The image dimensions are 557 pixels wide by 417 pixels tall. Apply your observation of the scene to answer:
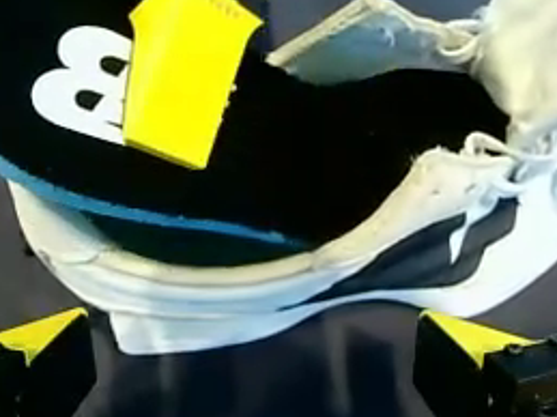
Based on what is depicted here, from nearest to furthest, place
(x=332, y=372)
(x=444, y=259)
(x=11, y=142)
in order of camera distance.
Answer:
1. (x=11, y=142)
2. (x=444, y=259)
3. (x=332, y=372)

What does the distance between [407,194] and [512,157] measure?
0.039 metres

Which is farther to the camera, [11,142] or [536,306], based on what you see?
[536,306]

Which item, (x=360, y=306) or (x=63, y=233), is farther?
(x=360, y=306)

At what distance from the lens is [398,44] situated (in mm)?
134

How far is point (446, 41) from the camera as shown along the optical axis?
0.447ft

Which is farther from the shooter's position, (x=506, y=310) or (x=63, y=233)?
(x=506, y=310)

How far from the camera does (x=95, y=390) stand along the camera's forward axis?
185 mm

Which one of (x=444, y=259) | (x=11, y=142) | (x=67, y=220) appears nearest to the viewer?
(x=11, y=142)

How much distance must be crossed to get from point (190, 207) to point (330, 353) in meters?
0.131

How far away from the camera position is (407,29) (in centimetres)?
12.8

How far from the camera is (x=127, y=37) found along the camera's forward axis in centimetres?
9.8

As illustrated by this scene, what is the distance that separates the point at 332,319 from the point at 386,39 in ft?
0.415

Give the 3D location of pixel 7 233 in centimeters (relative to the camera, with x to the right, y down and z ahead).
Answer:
(-14.1, 1.7, 20.9)

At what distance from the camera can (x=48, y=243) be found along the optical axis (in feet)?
0.380

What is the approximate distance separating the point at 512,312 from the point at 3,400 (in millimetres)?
220

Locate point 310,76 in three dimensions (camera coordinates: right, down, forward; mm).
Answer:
(11, -43, 145)

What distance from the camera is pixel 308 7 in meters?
0.278

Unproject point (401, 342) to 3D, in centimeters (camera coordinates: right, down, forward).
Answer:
(5.7, 6.4, 20.2)

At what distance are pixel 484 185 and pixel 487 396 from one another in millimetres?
64

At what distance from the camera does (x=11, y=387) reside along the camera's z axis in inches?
2.72

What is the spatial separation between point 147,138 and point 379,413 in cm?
16.4

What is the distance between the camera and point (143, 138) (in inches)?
3.50
